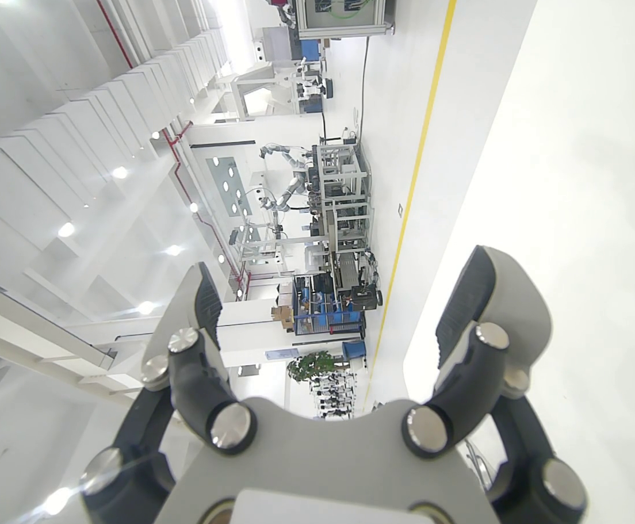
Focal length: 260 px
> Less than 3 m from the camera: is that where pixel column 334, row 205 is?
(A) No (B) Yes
(A)
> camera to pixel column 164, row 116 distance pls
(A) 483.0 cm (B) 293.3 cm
(A)
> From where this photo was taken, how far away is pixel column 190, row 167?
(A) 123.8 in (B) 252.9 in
(B)
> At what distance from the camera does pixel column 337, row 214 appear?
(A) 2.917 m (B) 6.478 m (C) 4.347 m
(C)
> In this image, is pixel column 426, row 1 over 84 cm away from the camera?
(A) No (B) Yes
(B)
